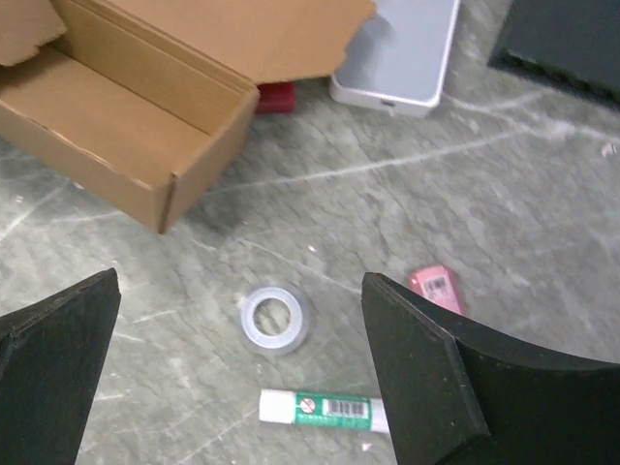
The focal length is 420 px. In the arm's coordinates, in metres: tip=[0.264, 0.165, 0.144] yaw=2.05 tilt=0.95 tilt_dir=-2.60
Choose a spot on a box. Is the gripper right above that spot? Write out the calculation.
Box: at (124, 101)
Spot straight below the gripper: (267, 274)
Offset right in the picture ≈ -0.101 m
Offset up in the picture ≈ 0.122 m
Picture right, in the arm's axes = (cos(yaw), sin(yaw)) = (cos(2.05), sin(2.05)) = (-0.461, 0.887)
Picture up, in the arm's axes = (-sin(yaw), cos(yaw)) = (-0.887, -0.461)
Move = offset right × picture right + offset up × picture up = -0.101 × (-0.461, 0.887) + 0.122 × (-0.887, -0.461) = (-0.062, -0.146) m
Target = tip + move = (0.264, 0.165) + (-0.062, -0.146) = (0.202, 0.019) m
Distance to move = √((-0.062)² + (-0.146)²) = 0.159 m
Lined up (within 0.02 m)? 0.159 ≥ 0.02, so no
